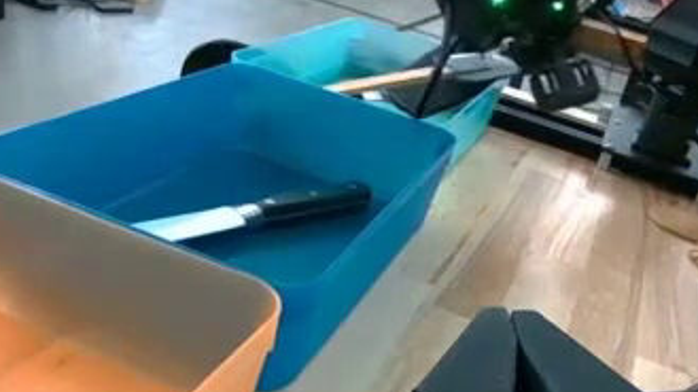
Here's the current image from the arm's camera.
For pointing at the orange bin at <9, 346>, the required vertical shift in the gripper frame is down.
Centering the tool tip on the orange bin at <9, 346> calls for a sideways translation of 207 millimetres to the left.
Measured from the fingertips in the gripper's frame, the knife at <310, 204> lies 104 millimetres to the left, 86 millimetres down and 354 millimetres forward.
